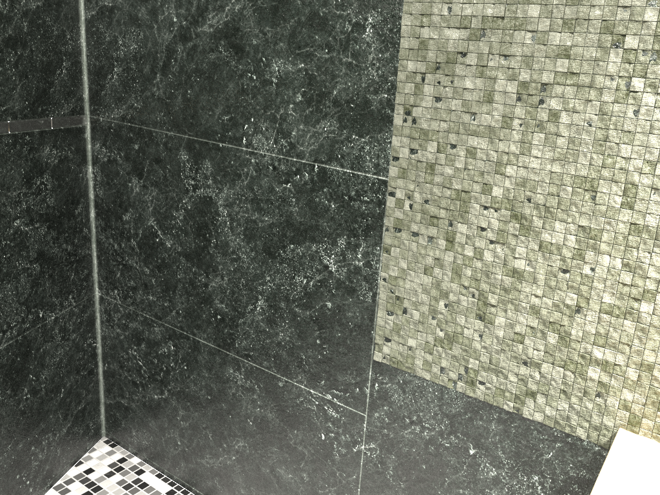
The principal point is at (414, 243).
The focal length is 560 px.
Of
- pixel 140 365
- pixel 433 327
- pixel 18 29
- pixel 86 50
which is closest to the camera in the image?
pixel 433 327

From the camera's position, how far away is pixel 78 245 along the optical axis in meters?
1.66

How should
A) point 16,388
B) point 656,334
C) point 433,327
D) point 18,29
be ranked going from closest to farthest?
point 656,334
point 433,327
point 18,29
point 16,388

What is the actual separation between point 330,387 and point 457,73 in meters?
0.77

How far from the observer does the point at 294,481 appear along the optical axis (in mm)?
1462

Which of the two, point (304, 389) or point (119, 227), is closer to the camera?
point (304, 389)

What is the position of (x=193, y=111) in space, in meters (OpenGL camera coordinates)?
(-0.55, 0.33, -1.40)

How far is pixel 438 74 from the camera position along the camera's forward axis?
1.04 metres

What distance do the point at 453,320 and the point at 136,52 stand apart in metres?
1.08

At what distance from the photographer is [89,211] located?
1.69m

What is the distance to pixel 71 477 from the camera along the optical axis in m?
1.72

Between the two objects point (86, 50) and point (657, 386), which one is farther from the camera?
point (86, 50)

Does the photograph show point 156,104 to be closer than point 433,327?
No

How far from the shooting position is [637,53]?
866mm

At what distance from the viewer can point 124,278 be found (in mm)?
1683

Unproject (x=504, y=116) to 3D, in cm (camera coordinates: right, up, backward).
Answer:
(16, 22, -99)

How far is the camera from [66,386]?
1.68 m

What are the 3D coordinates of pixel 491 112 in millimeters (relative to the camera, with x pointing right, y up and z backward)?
(137, 232, -1000)

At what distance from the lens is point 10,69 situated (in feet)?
4.35

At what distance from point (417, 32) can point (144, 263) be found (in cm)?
107

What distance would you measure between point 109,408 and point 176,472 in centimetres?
35

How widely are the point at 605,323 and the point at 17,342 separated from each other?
1.45 m

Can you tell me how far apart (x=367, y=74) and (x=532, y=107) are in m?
0.35
